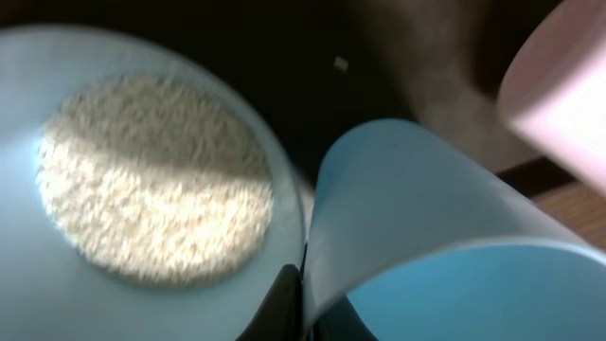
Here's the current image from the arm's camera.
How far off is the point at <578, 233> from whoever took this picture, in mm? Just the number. 180
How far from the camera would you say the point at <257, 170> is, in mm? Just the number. 136
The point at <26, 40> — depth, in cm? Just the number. 10.8
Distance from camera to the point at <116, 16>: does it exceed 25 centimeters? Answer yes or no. no
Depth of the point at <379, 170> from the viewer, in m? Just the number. 0.094
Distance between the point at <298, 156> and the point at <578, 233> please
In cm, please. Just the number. 17.4
